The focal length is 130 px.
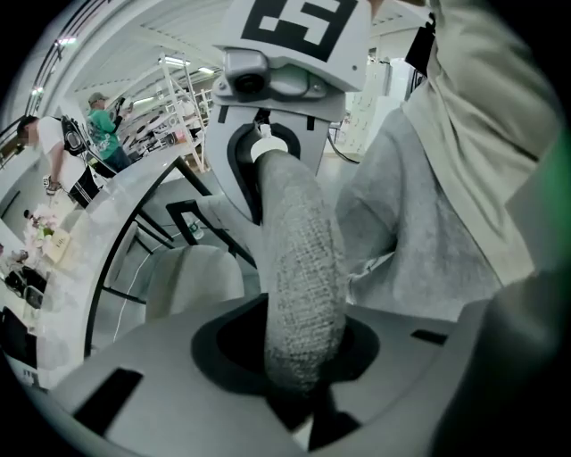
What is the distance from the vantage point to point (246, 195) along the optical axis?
5.21 inches

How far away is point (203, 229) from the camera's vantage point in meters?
1.050

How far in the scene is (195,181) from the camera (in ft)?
1.697

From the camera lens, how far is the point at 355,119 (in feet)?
6.964

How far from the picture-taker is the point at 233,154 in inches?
4.62

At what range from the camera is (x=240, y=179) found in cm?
12.7
